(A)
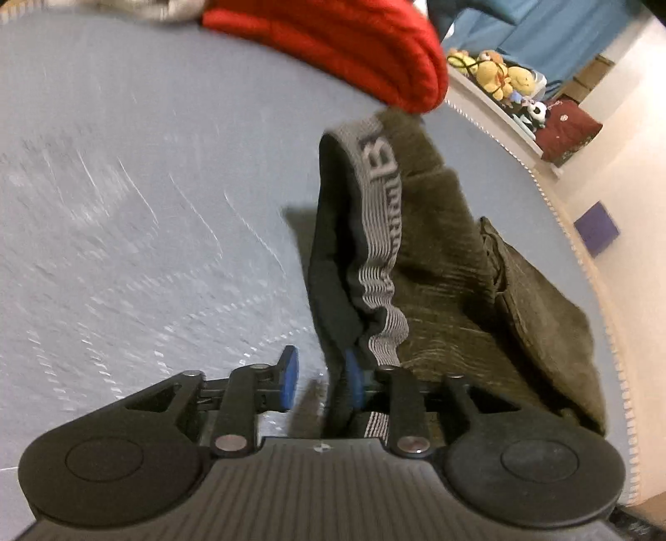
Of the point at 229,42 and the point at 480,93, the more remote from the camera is the point at 480,93.
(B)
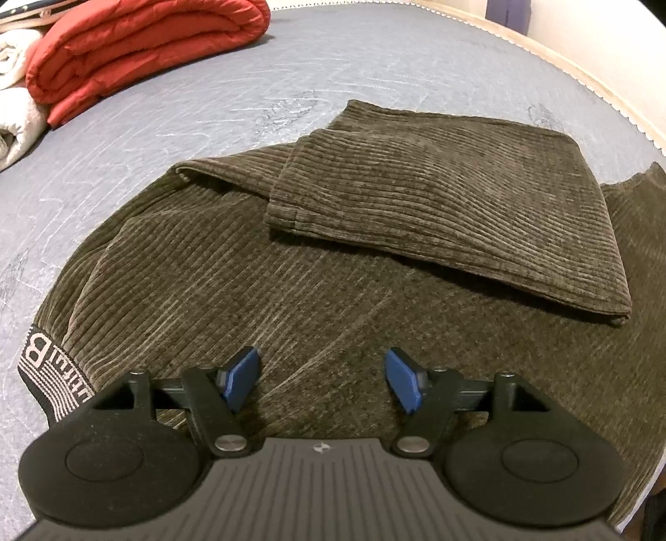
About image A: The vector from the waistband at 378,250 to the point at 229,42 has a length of 61.6 cm.
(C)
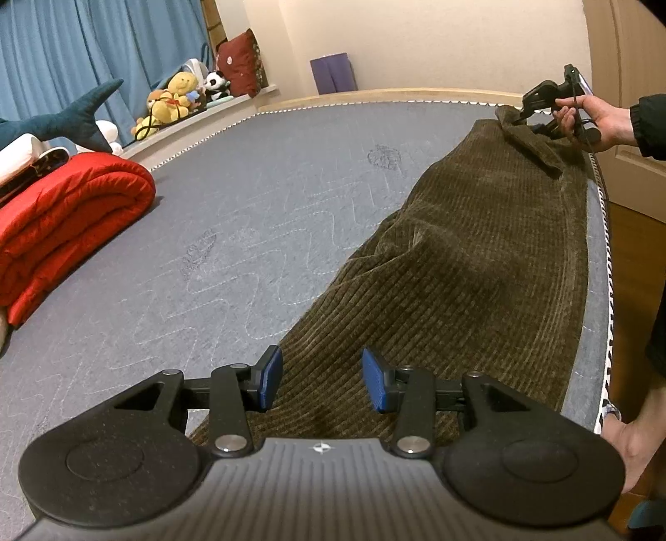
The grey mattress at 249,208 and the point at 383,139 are 35.4 cm apart.
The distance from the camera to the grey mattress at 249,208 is 52.8 cm.
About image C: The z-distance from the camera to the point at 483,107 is 79.3 cm.
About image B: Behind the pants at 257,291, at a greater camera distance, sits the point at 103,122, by 22.3 cm.
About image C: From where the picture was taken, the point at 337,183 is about 51.4 cm away.
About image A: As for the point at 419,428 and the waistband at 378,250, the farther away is the waistband at 378,250.
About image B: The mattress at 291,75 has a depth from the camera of 44.8 cm.
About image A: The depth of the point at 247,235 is 27.0 cm.
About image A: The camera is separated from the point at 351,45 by 55.1 cm.
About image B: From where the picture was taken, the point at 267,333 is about 18.7 cm away.
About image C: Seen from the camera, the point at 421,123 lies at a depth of 70.8 cm.
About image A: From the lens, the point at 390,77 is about 61.1 cm away.
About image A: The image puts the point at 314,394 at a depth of 22.0 cm.
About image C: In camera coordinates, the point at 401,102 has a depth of 99.0 cm.
